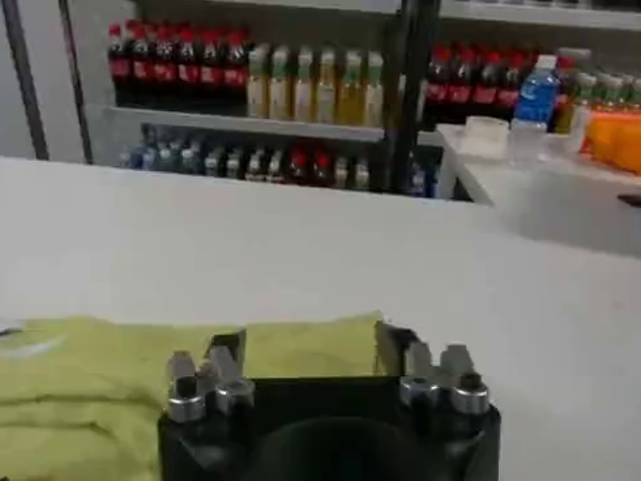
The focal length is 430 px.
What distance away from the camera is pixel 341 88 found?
1319mm

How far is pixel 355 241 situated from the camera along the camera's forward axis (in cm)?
53.7

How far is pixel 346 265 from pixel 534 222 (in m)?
0.33

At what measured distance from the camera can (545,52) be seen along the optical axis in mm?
1363

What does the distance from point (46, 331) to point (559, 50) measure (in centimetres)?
168.0

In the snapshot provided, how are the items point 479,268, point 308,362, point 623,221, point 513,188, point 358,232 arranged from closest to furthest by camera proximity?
1. point 308,362
2. point 479,268
3. point 358,232
4. point 623,221
5. point 513,188

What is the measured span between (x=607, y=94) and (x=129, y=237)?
1391 mm

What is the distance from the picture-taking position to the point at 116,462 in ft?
0.80

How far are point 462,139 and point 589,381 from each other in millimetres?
819

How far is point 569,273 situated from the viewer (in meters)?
0.51

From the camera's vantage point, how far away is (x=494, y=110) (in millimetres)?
1325

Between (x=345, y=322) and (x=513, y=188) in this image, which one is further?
(x=513, y=188)

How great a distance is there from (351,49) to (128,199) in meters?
1.22

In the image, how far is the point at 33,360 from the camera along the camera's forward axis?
0.30 m

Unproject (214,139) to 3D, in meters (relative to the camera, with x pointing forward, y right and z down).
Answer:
(1.577, -0.389, -0.369)

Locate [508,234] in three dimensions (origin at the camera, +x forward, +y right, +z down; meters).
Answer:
(0.590, 0.252, -0.008)

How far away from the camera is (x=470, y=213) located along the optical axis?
2.115ft

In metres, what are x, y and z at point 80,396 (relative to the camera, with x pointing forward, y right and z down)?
(0.273, -0.158, 0.102)

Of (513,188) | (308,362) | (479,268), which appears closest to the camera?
(308,362)

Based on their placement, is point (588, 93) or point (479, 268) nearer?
point (479, 268)

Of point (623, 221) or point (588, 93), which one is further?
point (588, 93)

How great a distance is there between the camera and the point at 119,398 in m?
0.28

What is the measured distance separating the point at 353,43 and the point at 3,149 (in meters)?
1.75
